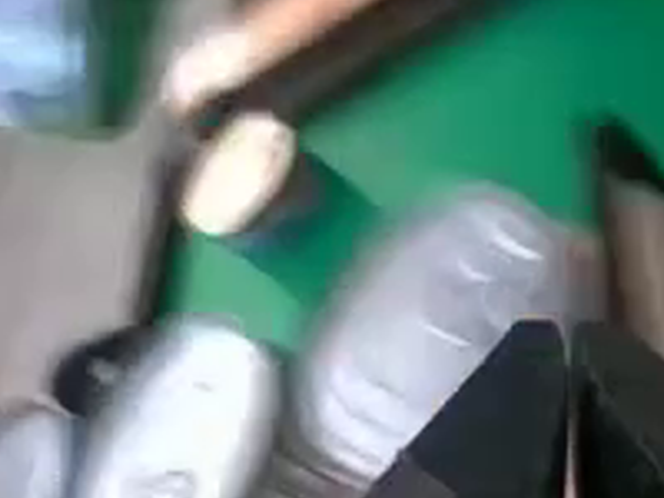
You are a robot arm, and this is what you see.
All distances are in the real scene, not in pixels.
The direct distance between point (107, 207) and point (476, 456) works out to 111.4 in.
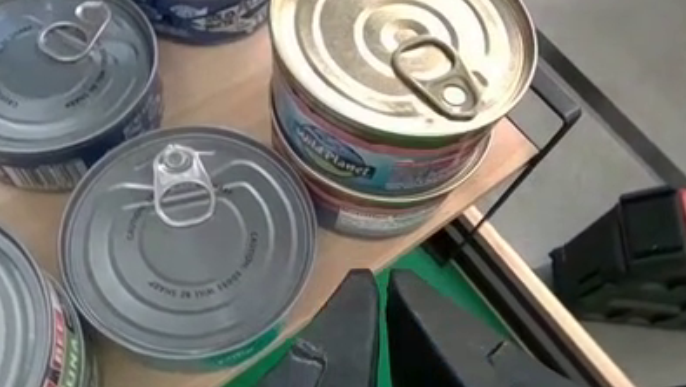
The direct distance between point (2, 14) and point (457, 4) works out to 6.9 in.
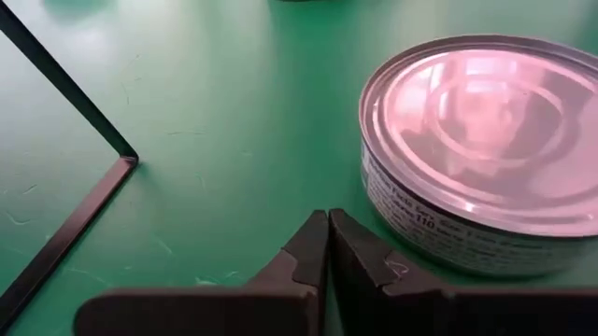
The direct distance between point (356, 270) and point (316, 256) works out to 0.4 in.
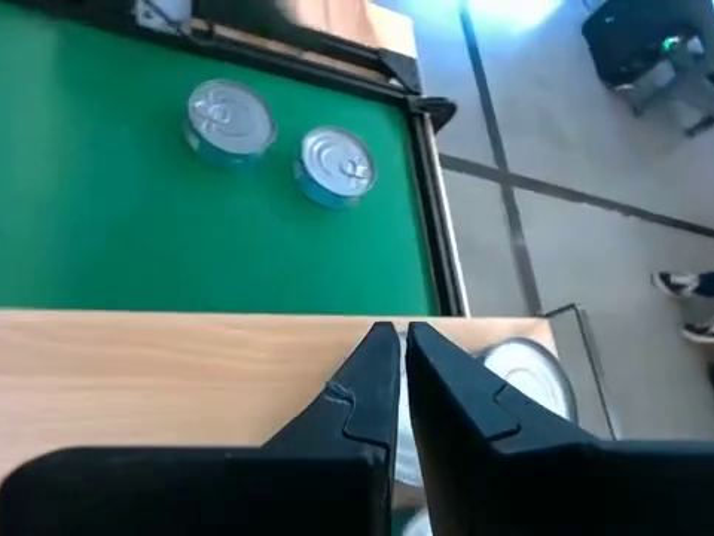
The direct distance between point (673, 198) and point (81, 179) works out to 120.2 in.
